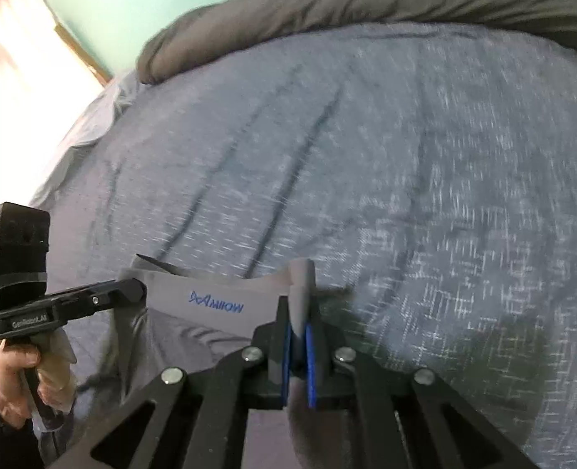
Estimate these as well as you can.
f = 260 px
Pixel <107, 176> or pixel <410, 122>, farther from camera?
Pixel <107, 176>
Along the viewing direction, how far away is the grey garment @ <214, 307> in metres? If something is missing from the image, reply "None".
Around 0.149 metres
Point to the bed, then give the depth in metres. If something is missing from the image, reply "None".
<381, 162>, 0.193 metres
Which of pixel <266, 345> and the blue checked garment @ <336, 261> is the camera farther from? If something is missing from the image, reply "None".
None
